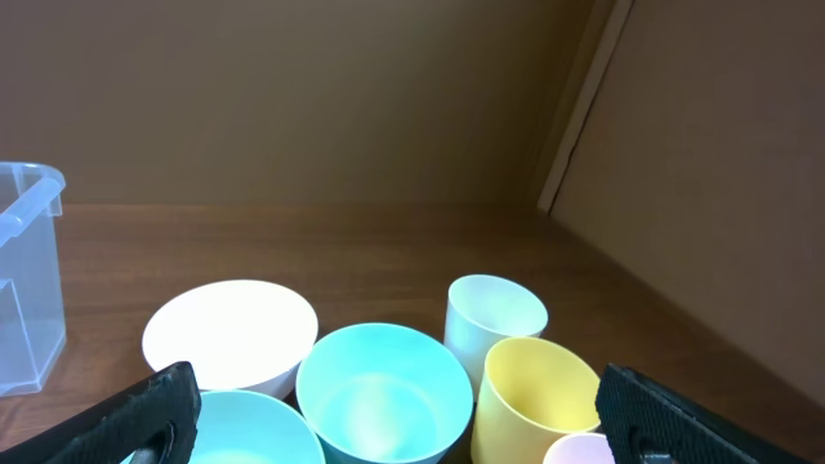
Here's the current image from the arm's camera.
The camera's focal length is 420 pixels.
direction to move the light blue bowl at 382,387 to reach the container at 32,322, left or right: left
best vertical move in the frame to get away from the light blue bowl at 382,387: up
